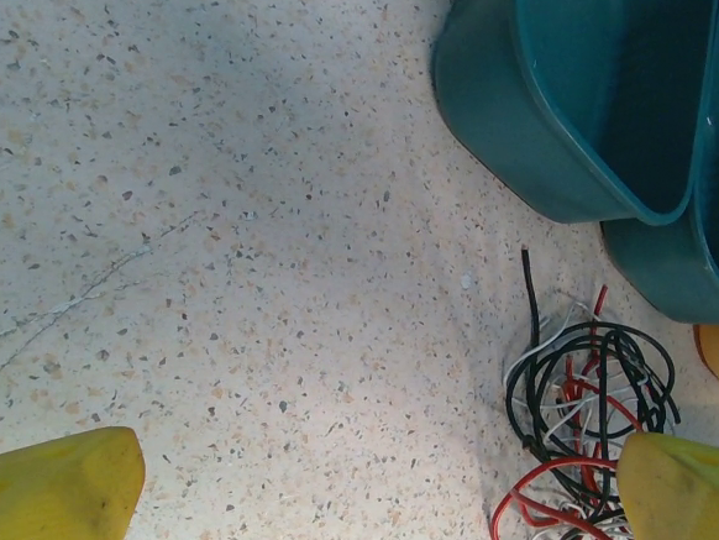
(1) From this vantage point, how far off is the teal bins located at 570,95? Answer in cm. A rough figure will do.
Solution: 32 cm.
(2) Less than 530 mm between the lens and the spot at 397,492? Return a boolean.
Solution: True
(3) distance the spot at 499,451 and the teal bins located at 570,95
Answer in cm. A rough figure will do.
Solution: 23 cm.
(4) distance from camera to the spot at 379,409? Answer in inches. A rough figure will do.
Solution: 8 in.
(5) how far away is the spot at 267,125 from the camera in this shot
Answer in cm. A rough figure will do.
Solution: 20 cm.
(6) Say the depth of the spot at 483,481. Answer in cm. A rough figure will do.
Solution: 24 cm.
